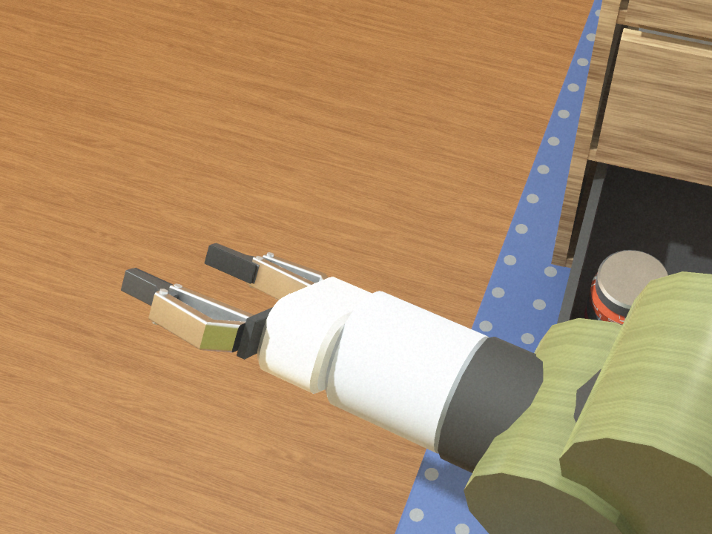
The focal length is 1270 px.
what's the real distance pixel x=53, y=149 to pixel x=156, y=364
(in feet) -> 1.7
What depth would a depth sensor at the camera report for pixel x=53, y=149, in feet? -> 7.7
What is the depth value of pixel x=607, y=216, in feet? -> 3.7
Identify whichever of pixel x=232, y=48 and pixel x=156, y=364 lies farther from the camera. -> pixel x=232, y=48
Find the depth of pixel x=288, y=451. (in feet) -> 6.5
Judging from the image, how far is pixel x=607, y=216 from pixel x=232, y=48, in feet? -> 4.9
